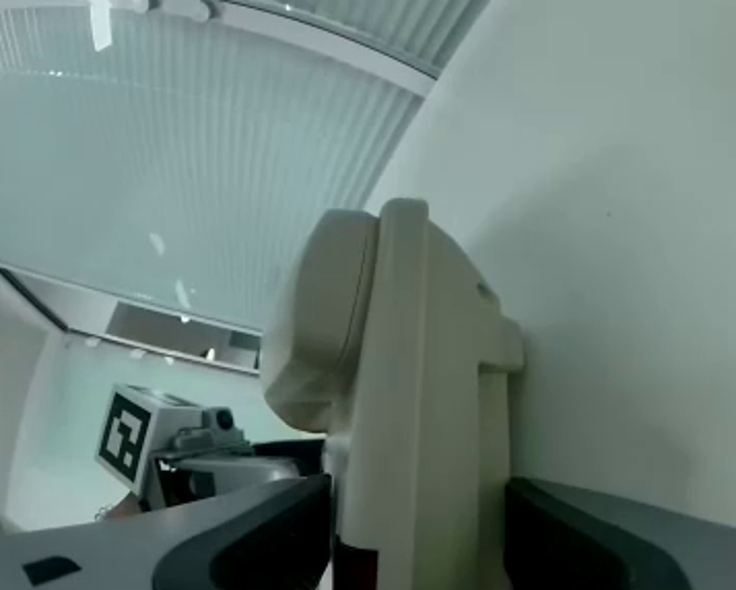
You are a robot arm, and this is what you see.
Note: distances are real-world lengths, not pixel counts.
[request] Between pixel x=442, y=506 and pixel x=650, y=93, how far is it? Reply in plain English.
[reply] Between pixel x=650, y=93 and pixel x=442, y=506, the distance is 6.1 in.
[request] Okay, how far behind pixel x=442, y=506 does pixel x=549, y=242 sit? Reply in plain English.
[reply] In this image, pixel x=549, y=242 is behind pixel x=442, y=506 by roughly 1.8 in.
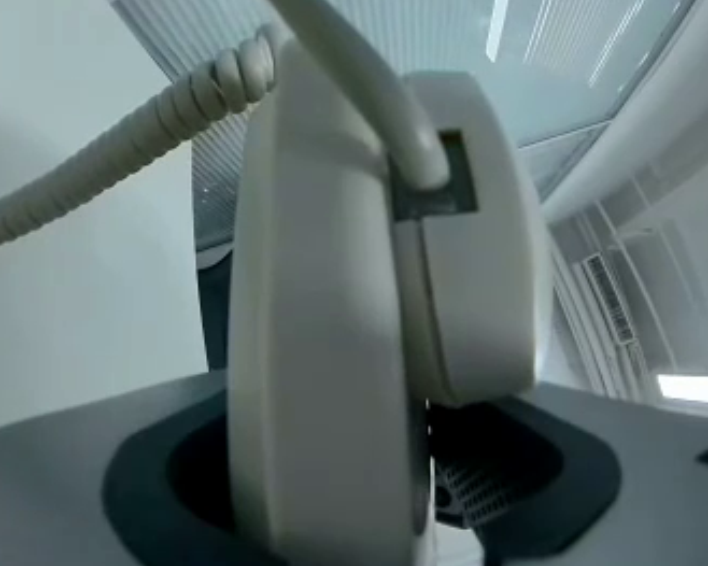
[request] Between pixel x=575, y=100 and pixel x=108, y=306, how far is it? Reply in plain English.
[reply] Between pixel x=108, y=306 and pixel x=575, y=100, the distance is 55.0 in.
[request] Okay, how far behind pixel x=207, y=33 does pixel x=575, y=100 sit? Reply in plain English.
[reply] In this image, pixel x=575, y=100 is behind pixel x=207, y=33 by roughly 17.2 in.
